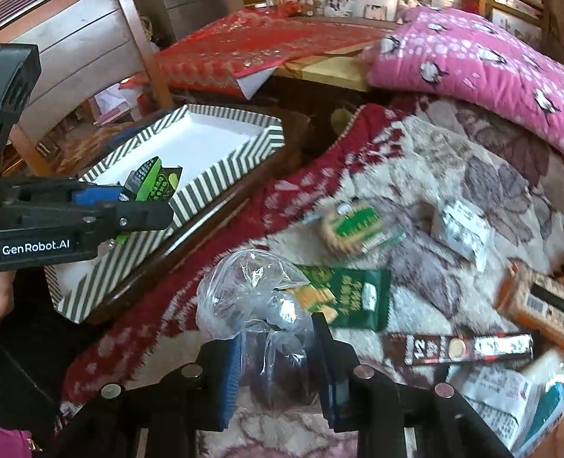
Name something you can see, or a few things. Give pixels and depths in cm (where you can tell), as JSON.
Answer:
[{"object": "orange cracker pack", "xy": [543, 310]}, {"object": "brown stick pack", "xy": [455, 347], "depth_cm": 15.7}, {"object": "clear plastic bag", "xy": [251, 297]}, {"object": "grey sachet", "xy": [461, 227], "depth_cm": 21.3}]

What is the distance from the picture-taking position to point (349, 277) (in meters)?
0.205

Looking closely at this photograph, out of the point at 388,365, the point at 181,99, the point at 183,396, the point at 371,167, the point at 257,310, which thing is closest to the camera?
the point at 183,396

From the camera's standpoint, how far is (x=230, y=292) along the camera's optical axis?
11.2cm

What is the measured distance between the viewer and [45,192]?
13.3cm

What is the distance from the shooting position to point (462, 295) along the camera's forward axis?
0.589ft

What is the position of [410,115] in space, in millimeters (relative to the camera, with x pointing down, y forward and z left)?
(-169, 344, -189)

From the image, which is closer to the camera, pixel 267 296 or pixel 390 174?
pixel 267 296

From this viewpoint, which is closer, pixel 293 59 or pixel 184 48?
pixel 293 59

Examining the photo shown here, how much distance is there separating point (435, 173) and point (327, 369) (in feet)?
0.969

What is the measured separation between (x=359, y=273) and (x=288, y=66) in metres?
0.562

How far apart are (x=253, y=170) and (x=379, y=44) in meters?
0.355

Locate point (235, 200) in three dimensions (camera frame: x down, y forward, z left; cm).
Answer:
(-3.3, 30.7, 5.3)

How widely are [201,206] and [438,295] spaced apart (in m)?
0.243

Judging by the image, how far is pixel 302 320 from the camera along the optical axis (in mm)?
109

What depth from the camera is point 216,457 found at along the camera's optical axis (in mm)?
137

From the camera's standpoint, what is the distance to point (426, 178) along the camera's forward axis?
0.938 ft

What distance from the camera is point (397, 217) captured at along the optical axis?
0.833 ft
